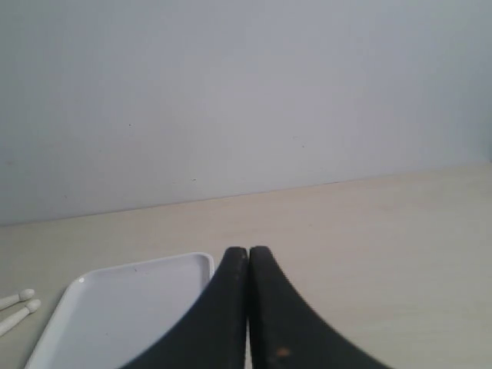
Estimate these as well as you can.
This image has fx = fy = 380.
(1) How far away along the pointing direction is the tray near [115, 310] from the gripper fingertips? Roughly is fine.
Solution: approximately 26 centimetres
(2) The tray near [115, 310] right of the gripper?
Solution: no
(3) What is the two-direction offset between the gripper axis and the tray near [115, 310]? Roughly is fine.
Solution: left 15 centimetres, then down 24 centimetres
